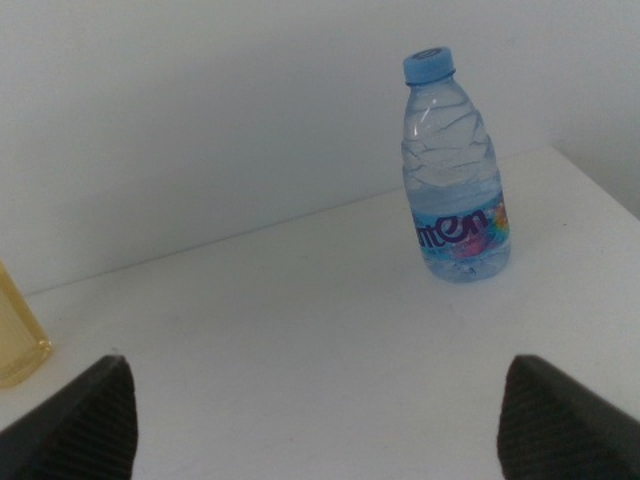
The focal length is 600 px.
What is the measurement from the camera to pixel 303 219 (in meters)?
0.637

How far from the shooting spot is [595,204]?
49.7 cm

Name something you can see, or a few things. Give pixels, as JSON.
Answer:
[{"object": "water bottle", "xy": [455, 167]}]

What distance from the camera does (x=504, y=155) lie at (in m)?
0.620

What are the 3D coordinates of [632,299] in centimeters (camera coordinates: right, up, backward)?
(19.0, -3.6, -38.1)

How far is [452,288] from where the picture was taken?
44.7 centimetres

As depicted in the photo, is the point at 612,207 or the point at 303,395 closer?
the point at 303,395

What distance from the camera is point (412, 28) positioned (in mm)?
556

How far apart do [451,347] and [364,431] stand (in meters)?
0.083

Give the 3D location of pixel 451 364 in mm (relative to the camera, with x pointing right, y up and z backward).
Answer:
(80, -76, -374)

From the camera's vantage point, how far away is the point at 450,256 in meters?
0.434

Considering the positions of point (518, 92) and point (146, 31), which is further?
point (518, 92)

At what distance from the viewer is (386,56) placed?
0.568 metres

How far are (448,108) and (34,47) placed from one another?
40.2 centimetres

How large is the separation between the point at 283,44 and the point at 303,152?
0.108 metres

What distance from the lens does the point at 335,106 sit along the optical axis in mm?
591

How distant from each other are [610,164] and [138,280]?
493 millimetres
